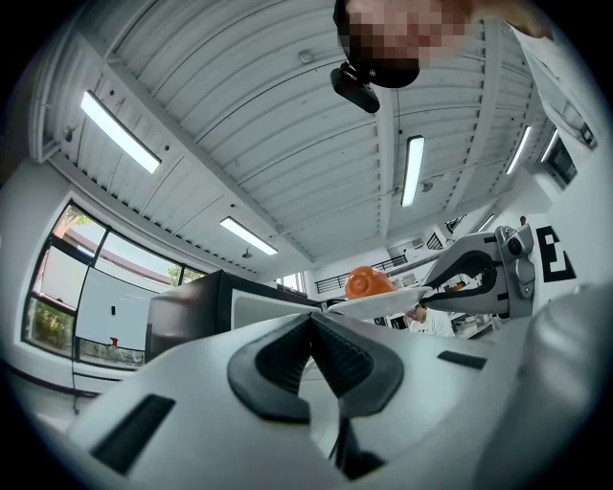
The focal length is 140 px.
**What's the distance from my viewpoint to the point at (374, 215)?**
about 2.79 metres

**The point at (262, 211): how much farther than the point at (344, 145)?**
about 0.69 metres

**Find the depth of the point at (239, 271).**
about 3.82 metres

